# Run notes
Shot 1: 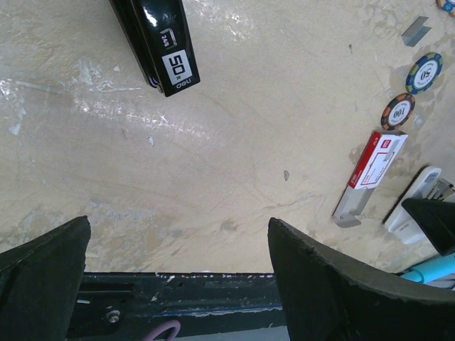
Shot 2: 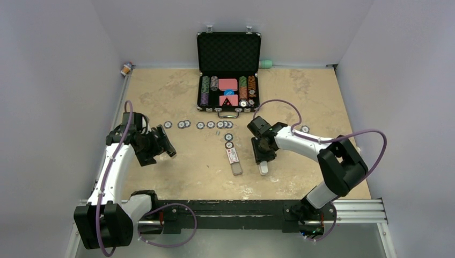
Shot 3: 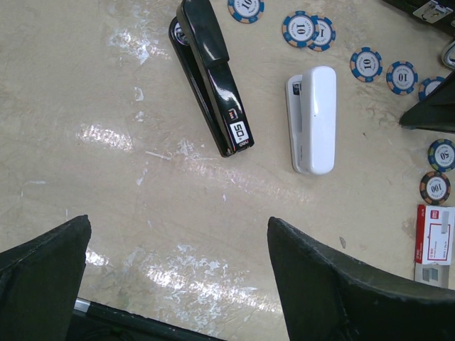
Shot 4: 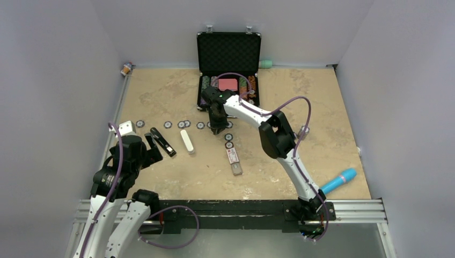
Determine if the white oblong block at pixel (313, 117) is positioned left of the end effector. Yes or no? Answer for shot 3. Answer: No
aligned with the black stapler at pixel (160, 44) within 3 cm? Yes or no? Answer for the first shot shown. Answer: No
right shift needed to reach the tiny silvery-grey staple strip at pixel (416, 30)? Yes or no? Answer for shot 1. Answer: Yes
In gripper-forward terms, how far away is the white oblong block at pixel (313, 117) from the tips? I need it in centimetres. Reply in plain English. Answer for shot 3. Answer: For the fingertips to be even with the white oblong block at pixel (313, 117), the arm must advance 15.1 cm.
